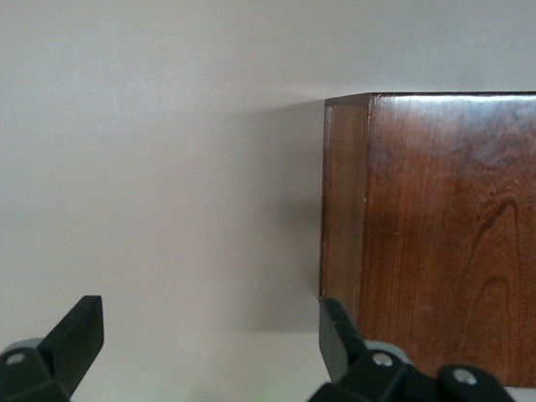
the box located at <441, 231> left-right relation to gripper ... Right.
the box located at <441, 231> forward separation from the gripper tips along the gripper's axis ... 23.9 centimeters.
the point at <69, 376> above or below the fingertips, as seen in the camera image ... Below.
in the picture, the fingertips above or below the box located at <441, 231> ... Below.
